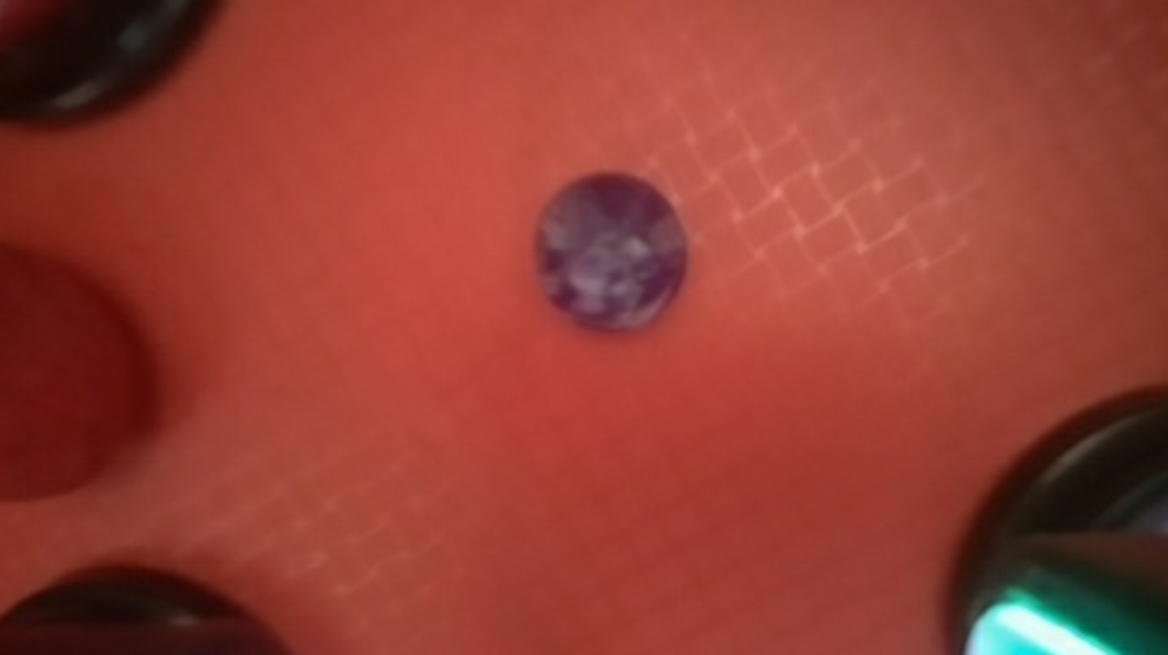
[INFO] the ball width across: 1.0 inches
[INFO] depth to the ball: 5.3 inches
